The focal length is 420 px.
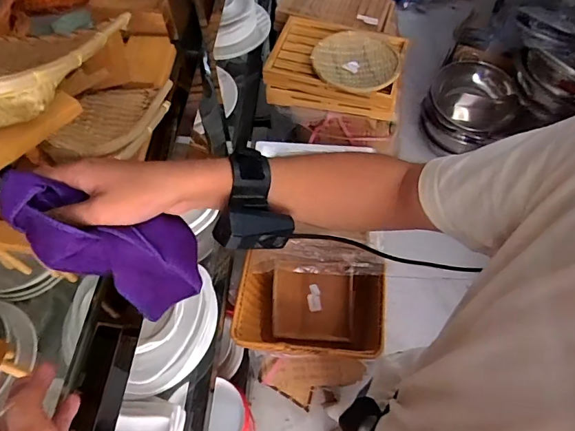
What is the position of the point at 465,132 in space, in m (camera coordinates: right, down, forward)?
(0.694, -0.323, 1.623)

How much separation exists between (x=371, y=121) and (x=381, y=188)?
844 mm

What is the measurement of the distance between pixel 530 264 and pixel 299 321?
2.713 ft

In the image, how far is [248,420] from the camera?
3.772ft

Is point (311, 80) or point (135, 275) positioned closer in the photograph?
point (135, 275)

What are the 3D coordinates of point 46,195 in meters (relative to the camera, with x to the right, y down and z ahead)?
(-0.198, -0.016, 0.360)

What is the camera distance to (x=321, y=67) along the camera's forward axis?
1.173 m

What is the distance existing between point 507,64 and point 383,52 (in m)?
0.767

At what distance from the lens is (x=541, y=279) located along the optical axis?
0.851 ft

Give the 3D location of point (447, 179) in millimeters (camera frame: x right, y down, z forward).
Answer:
(136, -31, 354)

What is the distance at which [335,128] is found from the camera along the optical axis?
1.252 m

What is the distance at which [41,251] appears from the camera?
0.338 metres

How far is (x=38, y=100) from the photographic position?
388mm

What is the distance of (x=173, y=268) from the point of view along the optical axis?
391 mm

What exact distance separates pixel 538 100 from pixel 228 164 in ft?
4.758

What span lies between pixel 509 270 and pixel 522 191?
0.187 feet

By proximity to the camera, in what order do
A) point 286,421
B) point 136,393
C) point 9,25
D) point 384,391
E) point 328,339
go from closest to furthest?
point 384,391 → point 9,25 → point 136,393 → point 328,339 → point 286,421

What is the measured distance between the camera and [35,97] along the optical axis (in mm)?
385

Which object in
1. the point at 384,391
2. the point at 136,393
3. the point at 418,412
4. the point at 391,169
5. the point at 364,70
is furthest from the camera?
the point at 364,70

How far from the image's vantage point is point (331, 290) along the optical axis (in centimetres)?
106.6

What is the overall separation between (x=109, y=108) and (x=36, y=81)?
19.2cm

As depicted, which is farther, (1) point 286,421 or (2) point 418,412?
(1) point 286,421

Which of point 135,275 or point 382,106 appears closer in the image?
point 135,275
